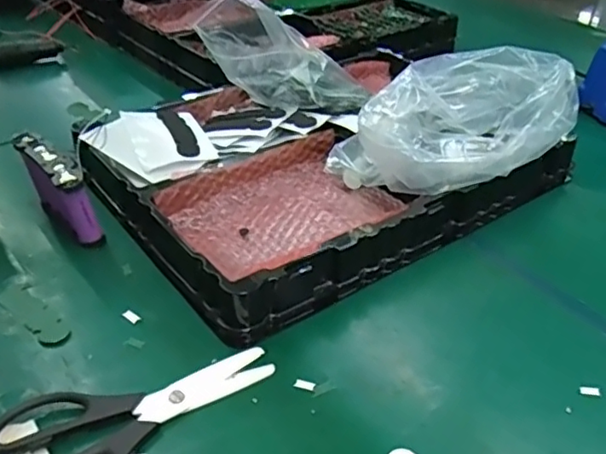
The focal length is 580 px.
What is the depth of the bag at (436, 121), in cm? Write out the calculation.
Edge pixels: (325, 162), (578, 98)
Physical size ≈ 26.6 cm
Apparent size = sqrt((578 - 325)^2 + (162 - 98)^2) = 261 px
Depth = focal length * physical size / apparent size = 580 * 26.6 / 261 = 59.1 cm
